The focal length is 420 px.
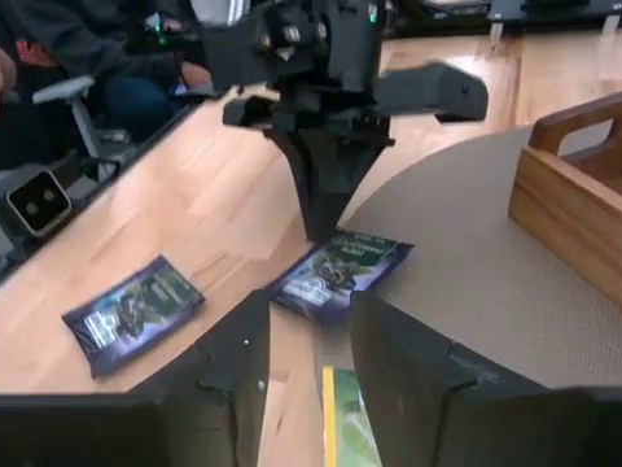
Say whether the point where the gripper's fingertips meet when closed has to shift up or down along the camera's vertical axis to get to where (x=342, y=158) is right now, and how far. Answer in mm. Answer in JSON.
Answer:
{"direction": "up", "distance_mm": 64}

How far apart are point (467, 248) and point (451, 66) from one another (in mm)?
111

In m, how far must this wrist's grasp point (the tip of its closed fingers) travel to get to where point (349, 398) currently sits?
0.101

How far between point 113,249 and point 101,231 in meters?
0.033

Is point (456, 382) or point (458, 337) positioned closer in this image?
point (456, 382)

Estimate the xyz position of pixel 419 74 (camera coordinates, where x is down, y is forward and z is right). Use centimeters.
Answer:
(-7.2, 19.6, 4.9)

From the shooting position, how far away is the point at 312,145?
10.05 inches

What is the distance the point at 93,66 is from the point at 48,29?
0.146 meters

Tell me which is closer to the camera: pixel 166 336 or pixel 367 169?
pixel 166 336

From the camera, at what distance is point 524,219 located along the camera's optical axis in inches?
10.14

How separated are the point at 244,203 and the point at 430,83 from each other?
182mm

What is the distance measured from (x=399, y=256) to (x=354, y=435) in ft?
0.338

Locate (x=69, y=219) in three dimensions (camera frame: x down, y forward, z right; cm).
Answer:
(-1.2, 34.5, -20.9)

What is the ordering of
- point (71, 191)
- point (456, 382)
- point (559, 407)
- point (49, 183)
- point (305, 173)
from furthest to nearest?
point (71, 191) > point (49, 183) > point (305, 173) > point (456, 382) > point (559, 407)

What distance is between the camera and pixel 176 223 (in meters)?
0.325

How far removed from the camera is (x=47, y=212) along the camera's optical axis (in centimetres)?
32.3

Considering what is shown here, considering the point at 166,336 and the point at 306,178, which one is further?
the point at 306,178

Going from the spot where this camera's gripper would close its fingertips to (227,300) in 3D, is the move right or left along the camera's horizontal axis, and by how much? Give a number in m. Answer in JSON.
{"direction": "left", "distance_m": 0.053}

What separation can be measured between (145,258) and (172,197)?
75mm

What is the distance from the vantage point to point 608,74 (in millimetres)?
402

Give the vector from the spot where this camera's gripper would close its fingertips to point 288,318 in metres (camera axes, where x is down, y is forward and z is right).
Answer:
(0.029, 0.130, -0.014)

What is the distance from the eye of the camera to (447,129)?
369mm

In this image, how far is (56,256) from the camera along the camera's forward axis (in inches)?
12.39

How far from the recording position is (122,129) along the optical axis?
1217 millimetres

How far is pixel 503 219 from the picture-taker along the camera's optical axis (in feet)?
0.898

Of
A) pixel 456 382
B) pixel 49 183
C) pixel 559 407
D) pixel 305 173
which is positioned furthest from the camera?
pixel 49 183

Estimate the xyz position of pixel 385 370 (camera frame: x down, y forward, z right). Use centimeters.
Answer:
(2.7, 8.3, 1.4)
